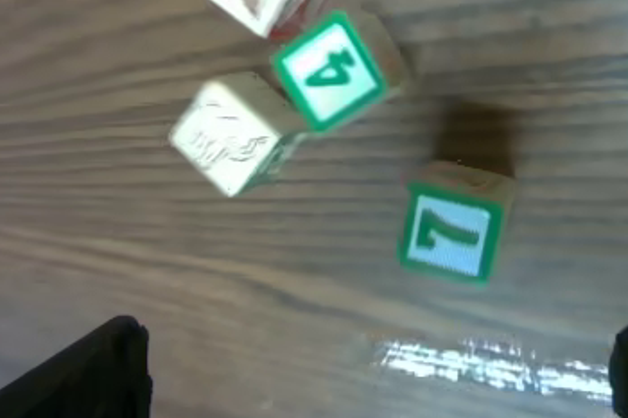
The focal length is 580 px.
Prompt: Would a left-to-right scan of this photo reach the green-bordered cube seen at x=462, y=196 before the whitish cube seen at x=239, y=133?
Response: no

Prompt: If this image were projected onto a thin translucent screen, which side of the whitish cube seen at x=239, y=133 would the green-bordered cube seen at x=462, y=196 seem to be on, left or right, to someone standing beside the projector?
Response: right

